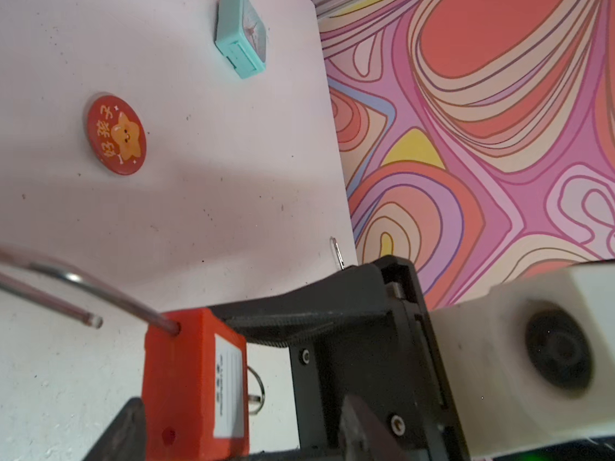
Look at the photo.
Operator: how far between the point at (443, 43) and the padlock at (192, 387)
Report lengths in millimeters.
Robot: 791 mm or so.
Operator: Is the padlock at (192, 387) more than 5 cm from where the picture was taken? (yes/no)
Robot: yes
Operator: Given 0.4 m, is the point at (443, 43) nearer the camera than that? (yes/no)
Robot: no
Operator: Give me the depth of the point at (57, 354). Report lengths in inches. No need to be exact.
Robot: Roughly 7 in.
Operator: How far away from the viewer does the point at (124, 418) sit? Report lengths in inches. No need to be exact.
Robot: About 3 in from the camera.
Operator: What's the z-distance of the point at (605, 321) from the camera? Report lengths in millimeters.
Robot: The point at (605, 321) sits about 101 mm away.
